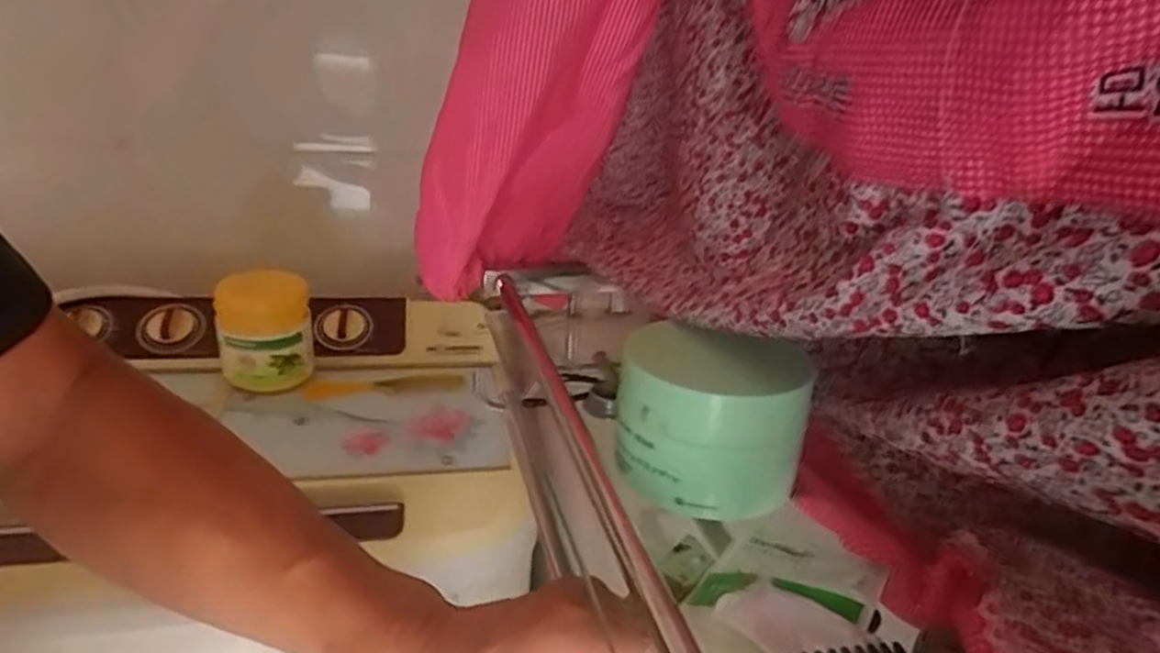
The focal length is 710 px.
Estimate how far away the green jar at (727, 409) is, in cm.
33.5
